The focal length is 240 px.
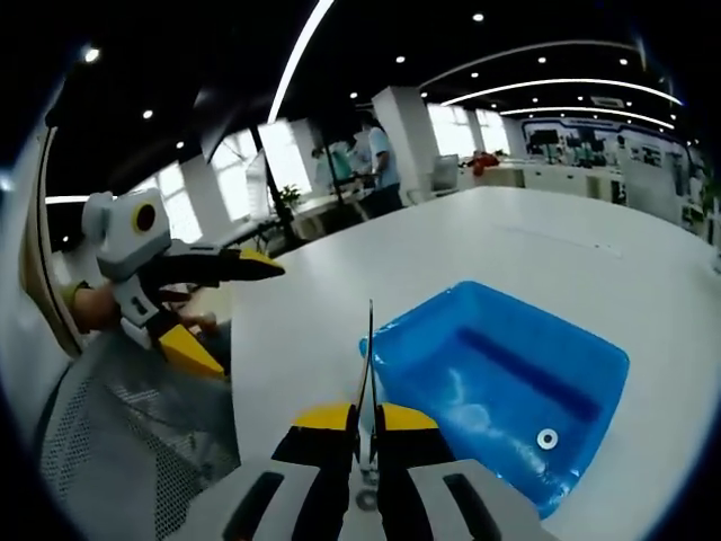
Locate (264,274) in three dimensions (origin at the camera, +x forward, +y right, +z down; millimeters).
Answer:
(213, -95, -13)

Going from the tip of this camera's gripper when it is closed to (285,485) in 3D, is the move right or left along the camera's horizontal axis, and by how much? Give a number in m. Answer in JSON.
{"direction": "left", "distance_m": 0.025}

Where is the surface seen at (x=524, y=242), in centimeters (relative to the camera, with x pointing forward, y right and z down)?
(35.8, 29.4, -8.2)

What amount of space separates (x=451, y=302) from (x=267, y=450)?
0.20 meters

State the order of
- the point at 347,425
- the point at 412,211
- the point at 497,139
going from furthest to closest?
the point at 497,139, the point at 412,211, the point at 347,425

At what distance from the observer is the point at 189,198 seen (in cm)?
306.2

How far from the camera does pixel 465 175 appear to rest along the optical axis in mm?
2481

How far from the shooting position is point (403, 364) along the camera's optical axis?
0.19m

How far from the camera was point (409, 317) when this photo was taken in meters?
0.19

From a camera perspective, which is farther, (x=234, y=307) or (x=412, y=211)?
(x=412, y=211)

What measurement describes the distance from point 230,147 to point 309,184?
166.2 centimetres

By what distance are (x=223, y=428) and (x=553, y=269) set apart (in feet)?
1.49

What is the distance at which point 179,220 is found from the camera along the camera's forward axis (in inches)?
120.29

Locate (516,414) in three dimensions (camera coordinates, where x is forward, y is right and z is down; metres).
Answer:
(0.126, 0.109, 0.090)

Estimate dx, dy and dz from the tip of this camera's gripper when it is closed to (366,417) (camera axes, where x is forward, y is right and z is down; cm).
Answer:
(4.2, -0.2, 4.0)

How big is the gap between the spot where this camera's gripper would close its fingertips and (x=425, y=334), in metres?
0.09

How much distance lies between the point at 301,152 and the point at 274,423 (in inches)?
176.03

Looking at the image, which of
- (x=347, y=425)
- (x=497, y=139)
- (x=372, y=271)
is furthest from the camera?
(x=497, y=139)

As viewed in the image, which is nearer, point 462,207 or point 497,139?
point 462,207

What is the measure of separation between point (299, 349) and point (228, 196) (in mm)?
4189

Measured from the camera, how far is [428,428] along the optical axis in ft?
0.24

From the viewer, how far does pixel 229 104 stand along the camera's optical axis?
1.644 ft

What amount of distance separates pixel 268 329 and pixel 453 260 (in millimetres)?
308

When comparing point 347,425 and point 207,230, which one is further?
point 207,230

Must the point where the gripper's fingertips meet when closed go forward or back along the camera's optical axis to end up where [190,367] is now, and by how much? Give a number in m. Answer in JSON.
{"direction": "back", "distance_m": 0.019}

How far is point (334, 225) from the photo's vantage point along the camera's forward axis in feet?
8.46

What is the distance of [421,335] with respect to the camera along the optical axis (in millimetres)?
194
